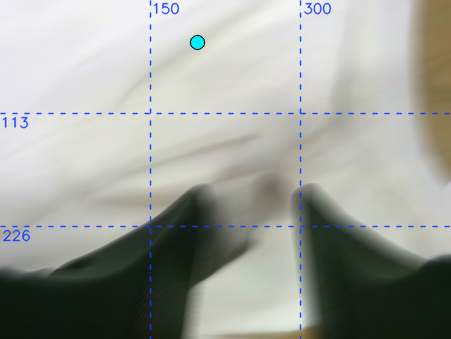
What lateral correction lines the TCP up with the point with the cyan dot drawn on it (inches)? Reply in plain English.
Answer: Roughly 1.1 inches left.
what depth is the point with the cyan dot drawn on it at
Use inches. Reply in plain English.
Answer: Depth: 7.2 inches.
